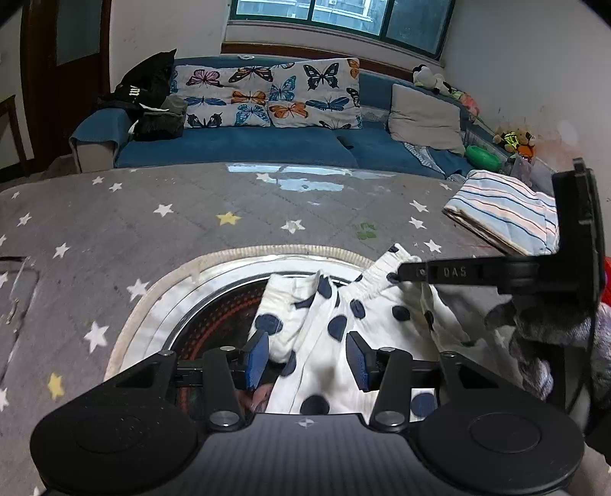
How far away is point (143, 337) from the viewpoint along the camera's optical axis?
20.0cm

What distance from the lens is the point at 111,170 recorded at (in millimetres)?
361

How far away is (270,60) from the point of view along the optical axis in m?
1.398

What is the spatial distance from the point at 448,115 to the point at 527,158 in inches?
26.69

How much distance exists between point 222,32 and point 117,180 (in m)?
1.779

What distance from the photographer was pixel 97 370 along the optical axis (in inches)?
6.63

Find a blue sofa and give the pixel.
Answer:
(237,148)

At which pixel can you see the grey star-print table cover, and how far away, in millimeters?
(152, 229), 286 millimeters

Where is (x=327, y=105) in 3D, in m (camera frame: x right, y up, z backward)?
(0.124, 1.013, -1.559)

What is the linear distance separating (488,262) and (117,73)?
7.382 feet

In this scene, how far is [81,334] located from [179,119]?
134.5 centimetres

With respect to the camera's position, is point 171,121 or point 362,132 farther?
point 362,132

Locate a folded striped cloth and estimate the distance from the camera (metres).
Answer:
[503,217], 0.377 metres

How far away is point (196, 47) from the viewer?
1344 millimetres

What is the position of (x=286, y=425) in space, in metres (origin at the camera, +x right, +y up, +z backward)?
(-0.005, -0.039, -0.062)

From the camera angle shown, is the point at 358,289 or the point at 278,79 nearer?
the point at 358,289

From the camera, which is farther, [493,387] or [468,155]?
[468,155]

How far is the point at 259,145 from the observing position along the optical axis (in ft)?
4.006

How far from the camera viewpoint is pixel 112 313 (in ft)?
0.676

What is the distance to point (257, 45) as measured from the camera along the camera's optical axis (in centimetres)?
155.5
